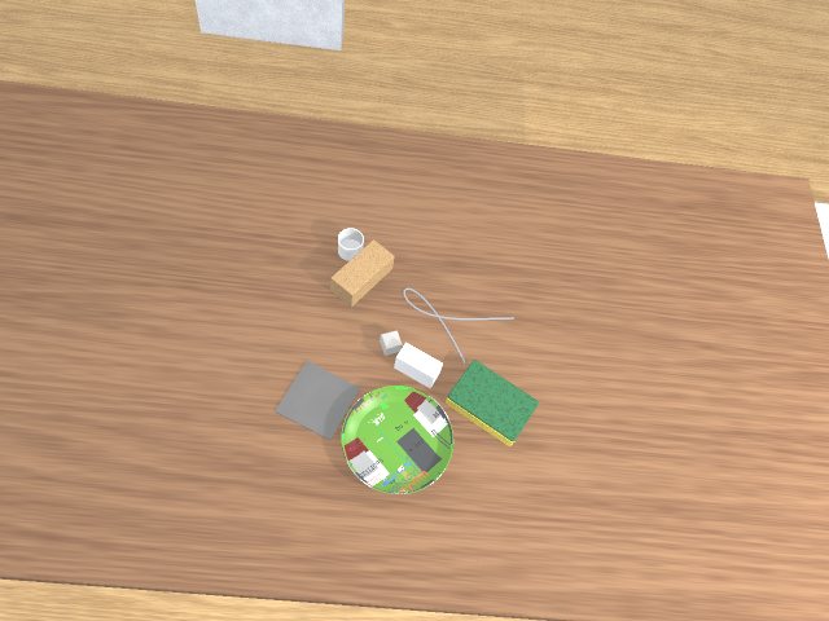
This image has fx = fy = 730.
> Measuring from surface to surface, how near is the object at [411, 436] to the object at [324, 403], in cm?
about 1.5 centimetres
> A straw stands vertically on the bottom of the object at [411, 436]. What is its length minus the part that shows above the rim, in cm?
about 1.6 centimetres
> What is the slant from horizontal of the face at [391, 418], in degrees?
about 0 deg
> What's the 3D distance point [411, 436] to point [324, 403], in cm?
about 13.2 centimetres
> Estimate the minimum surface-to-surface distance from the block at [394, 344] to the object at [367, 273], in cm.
about 7.0 centimetres
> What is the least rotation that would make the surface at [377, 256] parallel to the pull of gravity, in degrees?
about 90 deg
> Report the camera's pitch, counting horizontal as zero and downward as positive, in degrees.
about 62 deg
